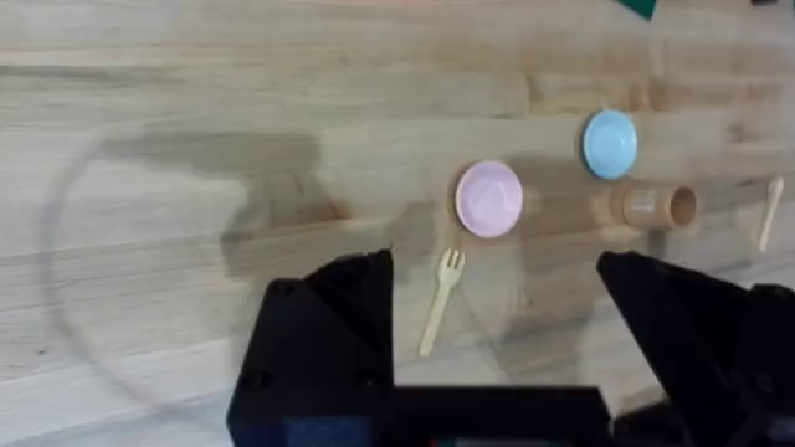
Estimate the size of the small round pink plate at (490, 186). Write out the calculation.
Physical size ≈ 7.9 cm
Edges: (489, 160), (489, 237)
Size in the image = 237 - 160 = 77 px
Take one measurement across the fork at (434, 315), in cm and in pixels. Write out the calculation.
Physical size ≈ 11.4 cm
Edges: (421, 356), (456, 250)
Size in the image = √((456 - 421)² + (356 - 250)²) = 112 px
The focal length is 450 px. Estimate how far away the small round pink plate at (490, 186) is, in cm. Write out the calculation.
Depth = focal length × physical size / size in the image = 450 × 7.9 / 77 = 46.2 cm
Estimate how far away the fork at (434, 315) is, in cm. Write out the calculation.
Depth = focal length × physical size / size in the image = 450 × 11.4 / 112 = 45.8 cm
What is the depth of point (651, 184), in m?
0.556
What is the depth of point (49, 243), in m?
0.339
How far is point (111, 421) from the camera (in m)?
0.363
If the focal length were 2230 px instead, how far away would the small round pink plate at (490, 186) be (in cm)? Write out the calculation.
Depth = focal length × physical size / size in the image = 2230 × 7.9 / 77 = 228.8 cm
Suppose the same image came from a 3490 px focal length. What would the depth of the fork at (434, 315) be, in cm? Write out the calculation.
Depth = focal length × physical size / size in the image = 3490 × 11.4 / 112 = 355.2 cm
